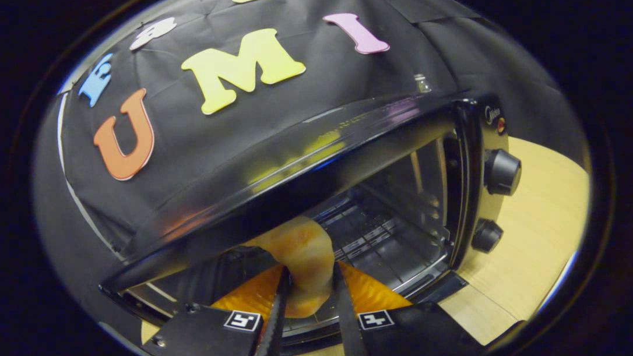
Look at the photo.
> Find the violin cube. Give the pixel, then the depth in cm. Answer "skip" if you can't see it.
skip
